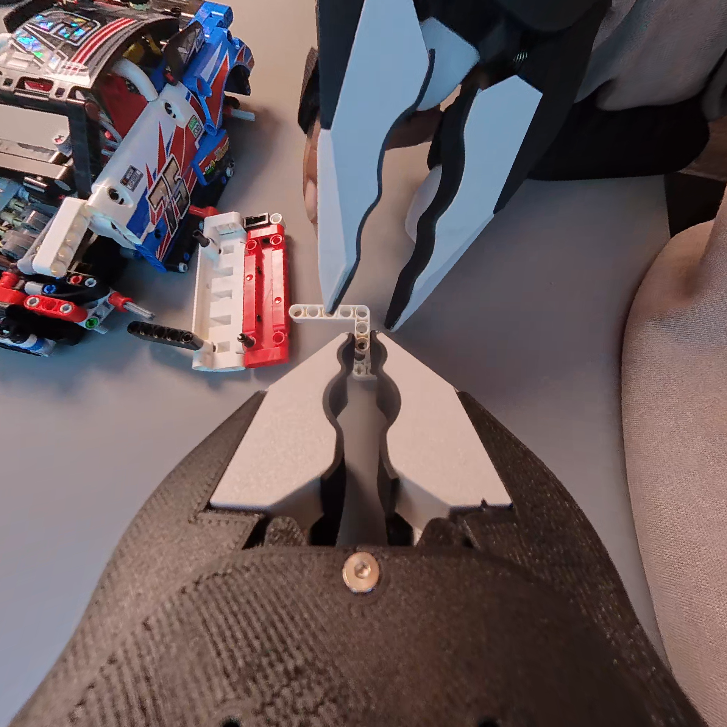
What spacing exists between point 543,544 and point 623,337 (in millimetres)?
188

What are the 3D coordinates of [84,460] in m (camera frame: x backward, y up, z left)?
(-0.147, -0.047, 0.135)

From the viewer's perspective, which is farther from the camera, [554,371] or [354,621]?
[554,371]

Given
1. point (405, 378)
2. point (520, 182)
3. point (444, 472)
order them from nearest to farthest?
point (444, 472)
point (405, 378)
point (520, 182)

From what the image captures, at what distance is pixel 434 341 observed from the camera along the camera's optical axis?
0.180 meters

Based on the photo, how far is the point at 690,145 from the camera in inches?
9.02

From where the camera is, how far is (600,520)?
152mm

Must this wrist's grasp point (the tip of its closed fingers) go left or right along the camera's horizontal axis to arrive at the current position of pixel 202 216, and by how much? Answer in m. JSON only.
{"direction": "left", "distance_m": 0.099}

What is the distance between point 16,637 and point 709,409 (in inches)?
12.29

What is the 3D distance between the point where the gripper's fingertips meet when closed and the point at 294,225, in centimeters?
10.2

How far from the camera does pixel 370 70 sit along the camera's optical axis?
96mm

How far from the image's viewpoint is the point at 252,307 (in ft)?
0.558

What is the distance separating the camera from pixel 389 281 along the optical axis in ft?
0.630

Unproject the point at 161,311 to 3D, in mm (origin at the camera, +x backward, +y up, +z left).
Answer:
(-176, 30, 117)

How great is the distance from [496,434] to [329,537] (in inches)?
3.98

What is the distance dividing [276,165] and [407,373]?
20.0 cm

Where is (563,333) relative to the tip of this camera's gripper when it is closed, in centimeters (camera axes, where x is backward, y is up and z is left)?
(-3.4, 0.4, -12.2)

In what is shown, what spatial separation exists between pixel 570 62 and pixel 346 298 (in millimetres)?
133

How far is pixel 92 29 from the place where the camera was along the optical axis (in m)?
0.146

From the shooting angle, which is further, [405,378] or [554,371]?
[554,371]

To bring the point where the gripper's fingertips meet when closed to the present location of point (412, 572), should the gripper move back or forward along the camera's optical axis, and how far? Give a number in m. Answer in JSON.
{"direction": "back", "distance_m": 0.102}

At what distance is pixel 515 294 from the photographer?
0.635 feet

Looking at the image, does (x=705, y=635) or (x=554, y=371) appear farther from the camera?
(x=554, y=371)

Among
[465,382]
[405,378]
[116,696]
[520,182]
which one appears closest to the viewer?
[116,696]

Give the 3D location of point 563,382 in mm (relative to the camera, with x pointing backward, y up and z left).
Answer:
(-176, -11, -115)

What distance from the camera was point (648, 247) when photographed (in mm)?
213

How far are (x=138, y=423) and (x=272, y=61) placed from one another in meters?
0.303
